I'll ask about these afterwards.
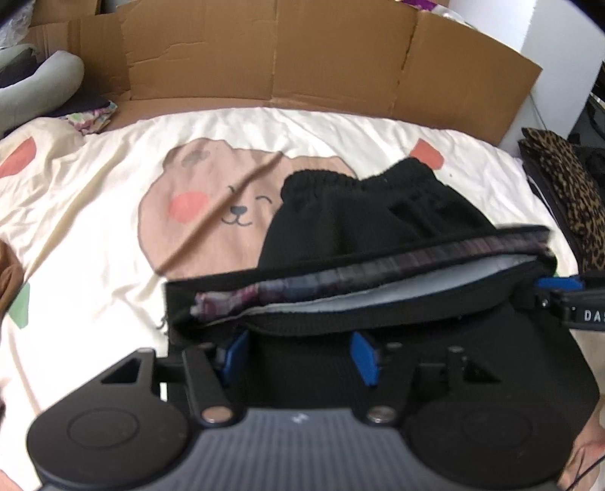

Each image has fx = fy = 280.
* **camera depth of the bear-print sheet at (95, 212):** 8.6 in.
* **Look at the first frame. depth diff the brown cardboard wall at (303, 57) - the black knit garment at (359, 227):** 6.5 in.
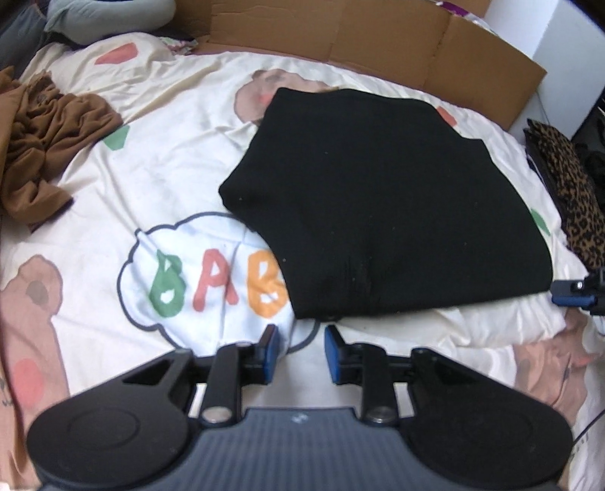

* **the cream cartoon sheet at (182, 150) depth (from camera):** 9.3 in.
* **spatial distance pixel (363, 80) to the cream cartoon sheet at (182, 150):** 14.0 in.
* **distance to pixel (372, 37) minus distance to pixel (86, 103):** 7.7 in.
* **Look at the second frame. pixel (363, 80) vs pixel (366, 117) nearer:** Pixel (366, 117).
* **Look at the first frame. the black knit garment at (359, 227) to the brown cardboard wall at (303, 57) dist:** 13.9 in.
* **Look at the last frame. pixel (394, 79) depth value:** 18.9 in.
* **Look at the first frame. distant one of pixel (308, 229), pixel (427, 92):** Pixel (427, 92).
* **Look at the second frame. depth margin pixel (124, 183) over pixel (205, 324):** 1.8 in.
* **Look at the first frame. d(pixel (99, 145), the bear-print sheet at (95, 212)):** 5.0 in.
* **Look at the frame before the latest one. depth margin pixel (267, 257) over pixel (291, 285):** 2.3 in.
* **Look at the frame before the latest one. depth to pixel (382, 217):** 7.7 in.
